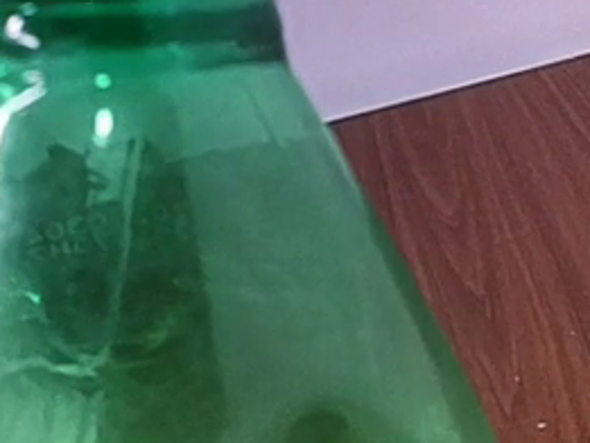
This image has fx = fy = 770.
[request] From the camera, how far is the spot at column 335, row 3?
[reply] 694 mm
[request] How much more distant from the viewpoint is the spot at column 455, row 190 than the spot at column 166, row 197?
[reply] 551 mm
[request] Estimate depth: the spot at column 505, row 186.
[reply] 594 mm
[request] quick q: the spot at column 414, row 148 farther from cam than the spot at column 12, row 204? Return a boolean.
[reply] true
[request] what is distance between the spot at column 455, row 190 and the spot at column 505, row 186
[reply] 40 mm
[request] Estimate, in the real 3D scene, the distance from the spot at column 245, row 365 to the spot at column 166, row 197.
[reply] 13 mm
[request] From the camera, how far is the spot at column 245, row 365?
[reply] 55 mm
